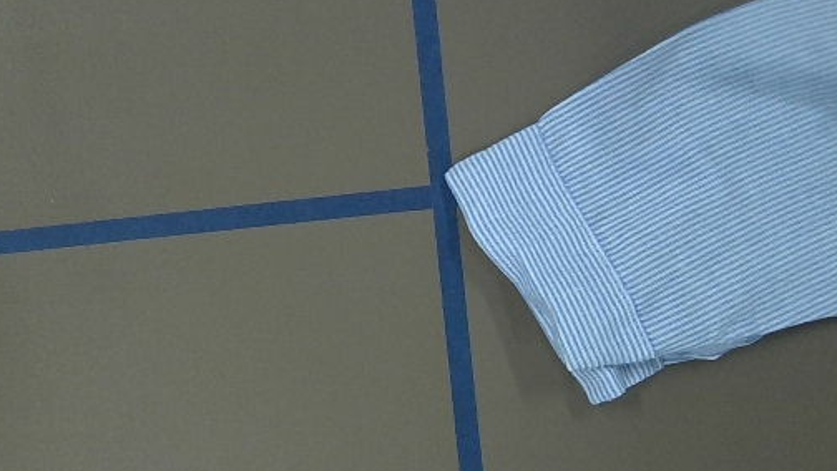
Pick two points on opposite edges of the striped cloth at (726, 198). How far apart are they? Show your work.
Real span ≈ 12.5 cm
Edges: (668, 40), (774, 328)
Span in the image = √((774 − 668)² + (328 − 40)²) = 307 px
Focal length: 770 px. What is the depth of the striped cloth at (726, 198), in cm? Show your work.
Distance = focal length × real span ÷ span in the image = 770 × 12.5 ÷ 307 = 31.4 cm
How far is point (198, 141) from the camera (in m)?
0.328
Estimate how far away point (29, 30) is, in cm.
32.9
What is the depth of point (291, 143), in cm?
32.6
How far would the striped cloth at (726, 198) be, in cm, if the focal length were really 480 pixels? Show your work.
Distance = focal length × real span ÷ span in the image = 480 × 12.5 ÷ 307 = 19.5 cm
